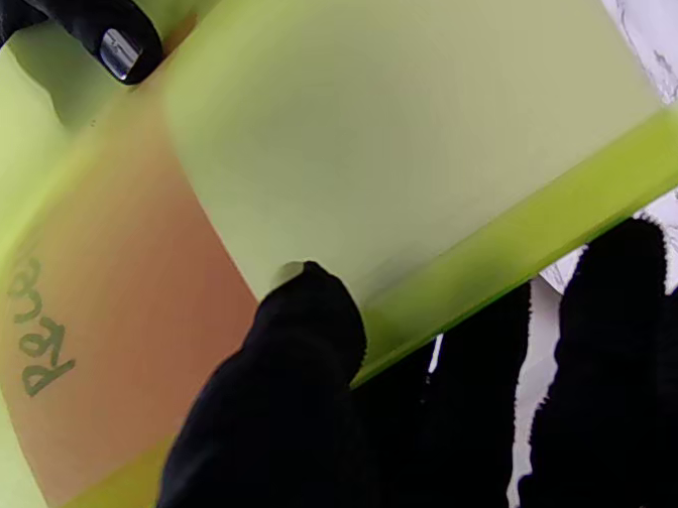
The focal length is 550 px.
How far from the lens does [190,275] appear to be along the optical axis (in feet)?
0.541

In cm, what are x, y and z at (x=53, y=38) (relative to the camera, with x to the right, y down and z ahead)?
(-10.8, -8.1, 24.1)

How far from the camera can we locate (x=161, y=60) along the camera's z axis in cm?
21.1

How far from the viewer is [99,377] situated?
16.8cm

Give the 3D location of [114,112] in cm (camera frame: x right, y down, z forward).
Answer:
(-7.6, -4.8, 21.2)

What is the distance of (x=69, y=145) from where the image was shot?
0.219 m

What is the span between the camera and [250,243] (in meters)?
0.159

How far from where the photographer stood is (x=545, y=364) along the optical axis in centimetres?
60.9

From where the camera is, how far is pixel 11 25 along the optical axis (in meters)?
0.246

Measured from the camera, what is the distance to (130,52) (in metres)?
0.203

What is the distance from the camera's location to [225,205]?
0.167 m

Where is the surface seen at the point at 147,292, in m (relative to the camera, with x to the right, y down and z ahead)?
(-0.054, 0.012, 0.169)
